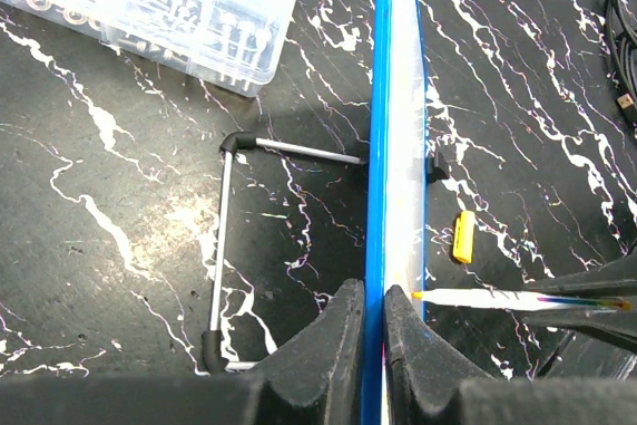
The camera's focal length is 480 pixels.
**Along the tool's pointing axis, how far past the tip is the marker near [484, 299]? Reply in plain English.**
About 6 cm, forward only.

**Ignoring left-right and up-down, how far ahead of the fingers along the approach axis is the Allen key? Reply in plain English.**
Roughly 18 cm.

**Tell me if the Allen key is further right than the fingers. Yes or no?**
No

